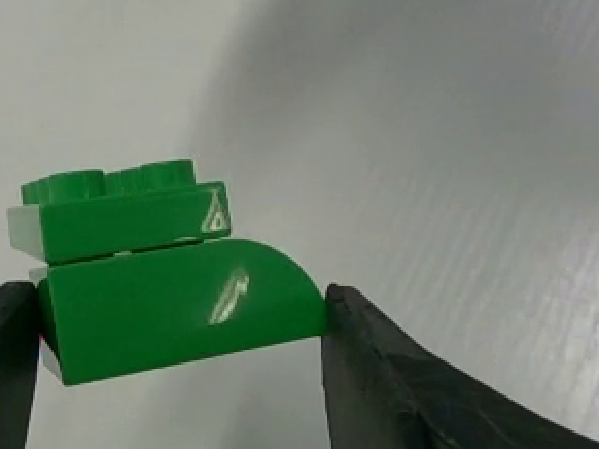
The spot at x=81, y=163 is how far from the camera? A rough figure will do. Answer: From the lens, the spot at x=81, y=163 is about 0.30 m away.
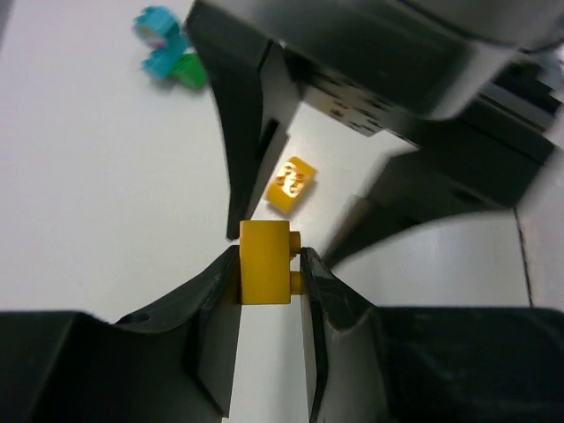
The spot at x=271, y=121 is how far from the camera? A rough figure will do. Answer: From the lens, the spot at x=271, y=121 is about 0.13 m away.
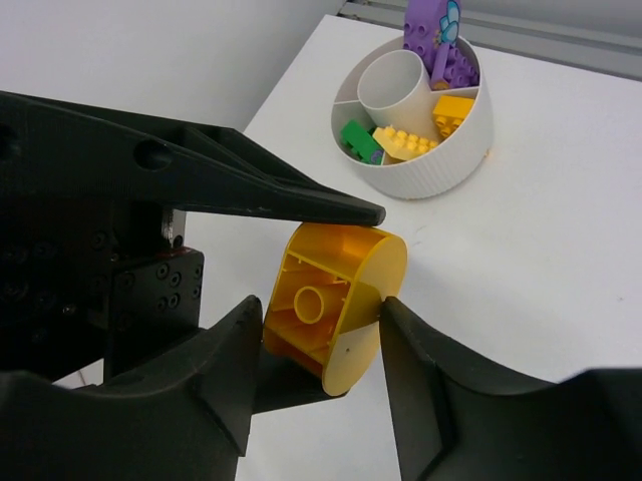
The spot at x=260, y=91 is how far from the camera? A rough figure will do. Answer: From the lens, the spot at x=260, y=91 is about 0.71 m away.
